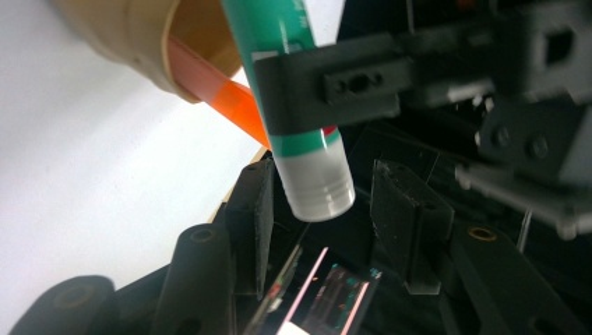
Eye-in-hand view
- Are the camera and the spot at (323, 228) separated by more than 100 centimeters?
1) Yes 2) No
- 1
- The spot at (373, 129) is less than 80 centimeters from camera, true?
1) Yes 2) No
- 2
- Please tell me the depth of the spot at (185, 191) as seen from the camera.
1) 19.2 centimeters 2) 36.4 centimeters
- 2
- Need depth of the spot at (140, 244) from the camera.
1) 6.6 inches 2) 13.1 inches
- 2
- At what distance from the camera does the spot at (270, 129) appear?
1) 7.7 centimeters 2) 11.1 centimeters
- 1
